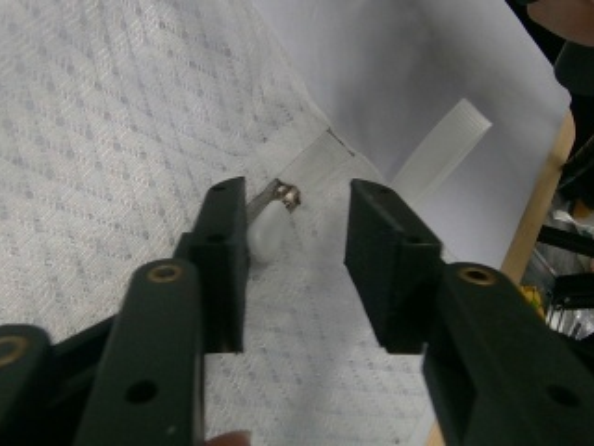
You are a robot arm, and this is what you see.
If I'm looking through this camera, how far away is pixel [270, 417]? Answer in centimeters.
11.0
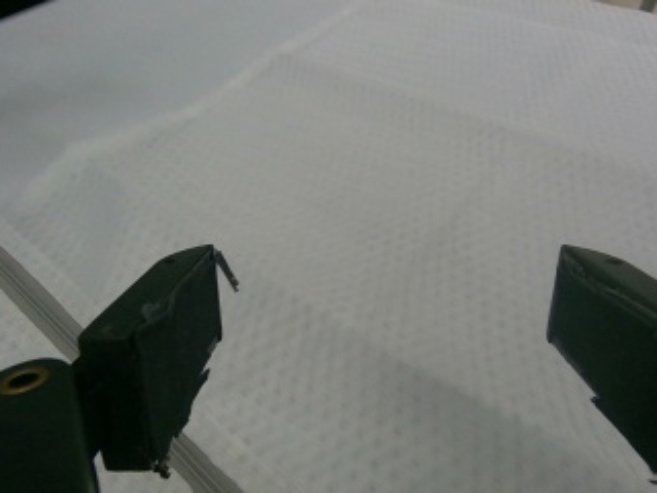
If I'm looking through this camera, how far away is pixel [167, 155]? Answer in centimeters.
27.6
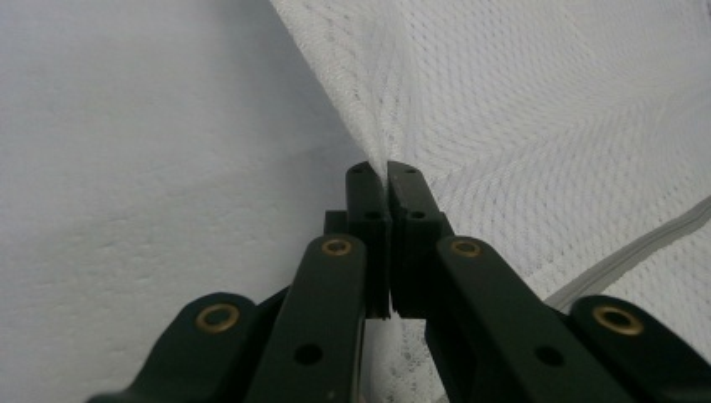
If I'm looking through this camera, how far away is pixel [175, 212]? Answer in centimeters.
10.4
